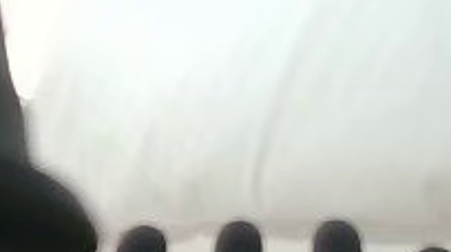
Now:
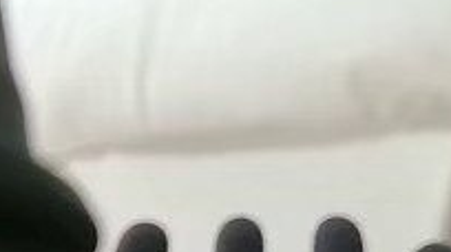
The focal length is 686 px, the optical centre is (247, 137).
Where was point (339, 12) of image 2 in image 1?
[418, 131]
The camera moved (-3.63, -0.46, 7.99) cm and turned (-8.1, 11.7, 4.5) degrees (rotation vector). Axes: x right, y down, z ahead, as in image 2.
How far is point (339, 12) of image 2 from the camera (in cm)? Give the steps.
In image 1: (418, 131)
Lens distortion: small
Corrected for the turn = (418, 131) rotated by (8.1, -11.7, -4.5) degrees = (271, 27)
Parallax in x = 271 - 339 = -68 px
Pixels from centre = 271 - 247 = 24 px
Depth = (focal length * move right - pixels from centre * move ahead) / parallax = (686 * (-3.63) - 24 * 7.99) / (-68) = (-2490.18 - 191.76) / (-68) = -2681.94 / (-68) = 39.4 cm
